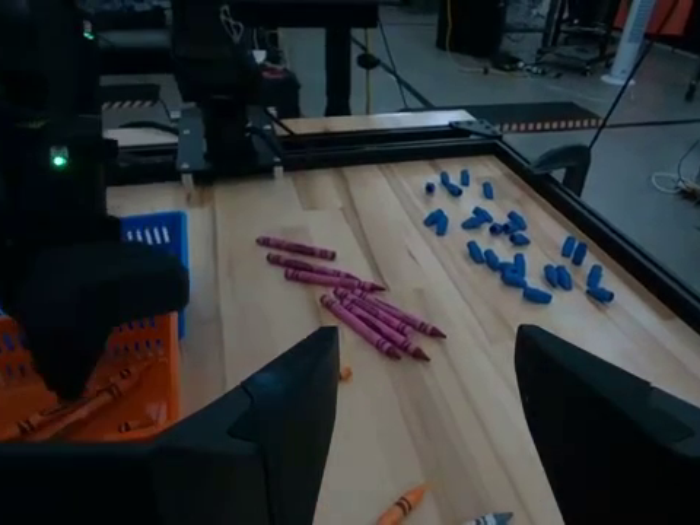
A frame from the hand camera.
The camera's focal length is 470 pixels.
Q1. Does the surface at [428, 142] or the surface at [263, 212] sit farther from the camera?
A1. The surface at [428, 142]

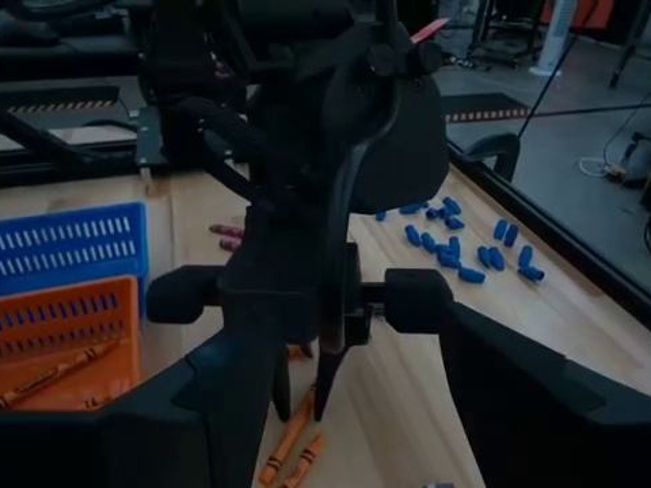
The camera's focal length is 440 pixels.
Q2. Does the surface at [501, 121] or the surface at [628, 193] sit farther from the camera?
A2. The surface at [501, 121]

